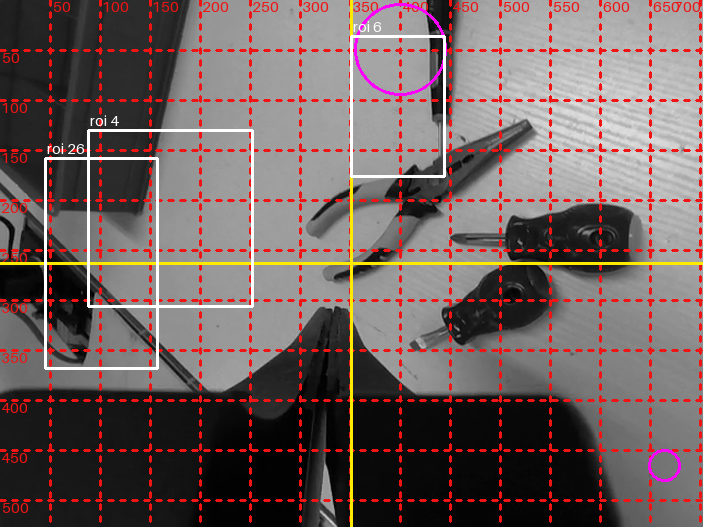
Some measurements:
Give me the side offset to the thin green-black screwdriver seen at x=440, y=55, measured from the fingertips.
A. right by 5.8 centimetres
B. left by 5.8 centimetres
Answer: A
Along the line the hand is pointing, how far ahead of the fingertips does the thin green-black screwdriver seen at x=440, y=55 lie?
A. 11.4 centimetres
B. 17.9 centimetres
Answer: B
